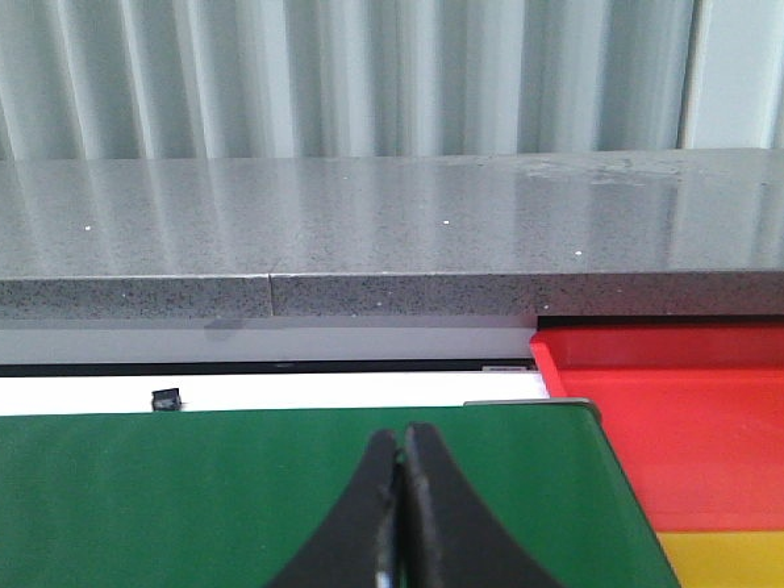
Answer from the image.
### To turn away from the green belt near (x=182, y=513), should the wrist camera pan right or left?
Right.

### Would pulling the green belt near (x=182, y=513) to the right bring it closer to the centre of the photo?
Yes.

